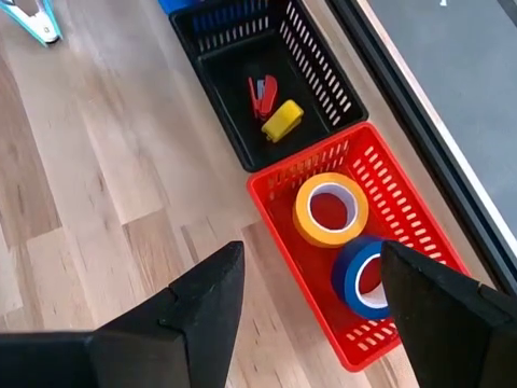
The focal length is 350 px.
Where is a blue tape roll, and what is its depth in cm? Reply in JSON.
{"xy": [360, 251], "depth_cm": 26.1}
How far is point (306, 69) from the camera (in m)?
0.332
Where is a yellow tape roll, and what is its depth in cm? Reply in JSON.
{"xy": [334, 183], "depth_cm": 29.4}
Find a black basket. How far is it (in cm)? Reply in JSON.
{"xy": [248, 38], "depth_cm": 34.7}
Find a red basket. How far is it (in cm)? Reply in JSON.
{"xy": [353, 154], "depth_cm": 30.7}
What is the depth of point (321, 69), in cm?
31.4
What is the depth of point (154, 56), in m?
0.345
